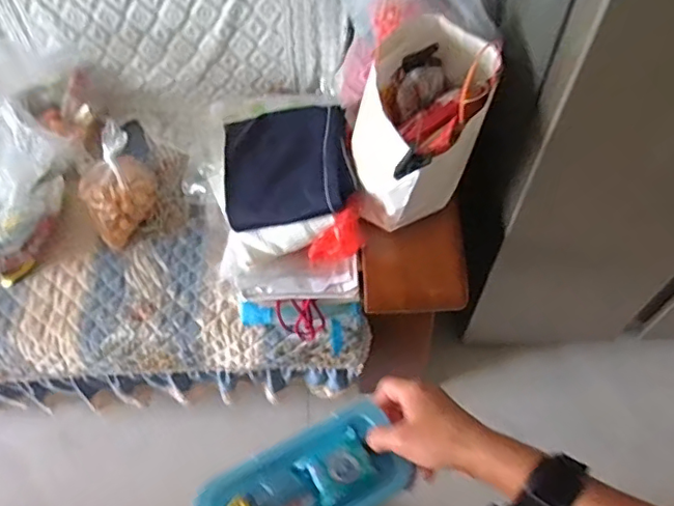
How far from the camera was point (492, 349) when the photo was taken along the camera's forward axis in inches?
60.19

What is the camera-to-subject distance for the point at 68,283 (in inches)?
47.06

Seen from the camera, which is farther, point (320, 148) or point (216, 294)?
point (216, 294)

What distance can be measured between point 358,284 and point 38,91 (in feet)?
2.655

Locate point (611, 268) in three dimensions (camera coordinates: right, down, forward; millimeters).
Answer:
(663, 36, 1430)

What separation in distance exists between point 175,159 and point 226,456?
68.7 cm

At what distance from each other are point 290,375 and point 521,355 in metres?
0.620

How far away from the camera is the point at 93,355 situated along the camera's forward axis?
1.184m

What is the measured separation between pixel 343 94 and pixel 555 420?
37.91 inches

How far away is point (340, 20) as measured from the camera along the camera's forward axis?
121.6 cm

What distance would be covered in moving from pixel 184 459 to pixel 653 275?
1.183 meters

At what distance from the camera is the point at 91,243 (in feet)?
4.077

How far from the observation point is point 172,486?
4.365 feet

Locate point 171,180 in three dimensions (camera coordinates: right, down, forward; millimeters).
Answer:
(-370, -161, 1326)

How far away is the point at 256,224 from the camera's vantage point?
1008mm

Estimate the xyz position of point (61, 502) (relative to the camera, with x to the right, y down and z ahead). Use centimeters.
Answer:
(-63.5, 57.5, 136.8)

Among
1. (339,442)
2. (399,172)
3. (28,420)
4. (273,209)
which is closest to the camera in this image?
(339,442)

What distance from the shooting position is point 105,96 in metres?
1.384

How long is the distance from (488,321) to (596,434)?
1.251 ft

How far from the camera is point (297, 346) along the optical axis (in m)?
1.157

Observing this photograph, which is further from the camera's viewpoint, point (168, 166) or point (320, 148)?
point (168, 166)

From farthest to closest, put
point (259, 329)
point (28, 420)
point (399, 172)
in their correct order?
point (28, 420) → point (259, 329) → point (399, 172)
